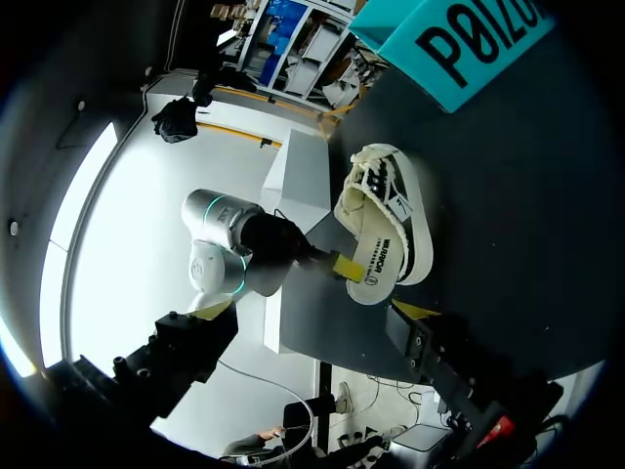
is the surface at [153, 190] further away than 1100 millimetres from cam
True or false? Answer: true
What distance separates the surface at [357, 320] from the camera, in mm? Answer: 356
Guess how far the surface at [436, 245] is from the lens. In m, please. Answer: 0.242
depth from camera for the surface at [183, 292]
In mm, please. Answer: 1314
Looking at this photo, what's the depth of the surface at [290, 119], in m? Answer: 2.094
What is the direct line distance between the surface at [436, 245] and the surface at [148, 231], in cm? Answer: 189.0
